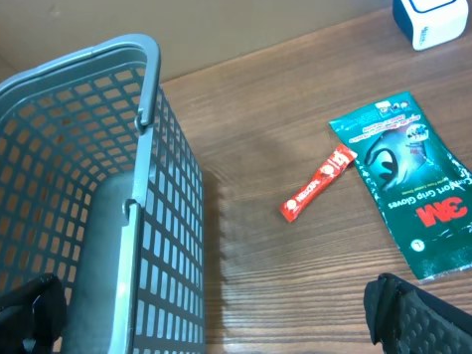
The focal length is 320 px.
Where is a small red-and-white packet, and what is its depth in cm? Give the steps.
Location: (329, 171)
Edge pixels: (284, 215), (350, 149)
Size in pixels = √((350 − 284)² + (215 − 149)²) = 93 px
True size ≈ 15.4 cm
Depth = focal length × true size ÷ size in pixels = 320 × 15.4 ÷ 93 = 53.0 cm
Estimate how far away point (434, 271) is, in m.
0.402
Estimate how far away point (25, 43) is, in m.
0.702
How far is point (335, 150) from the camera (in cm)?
53.6
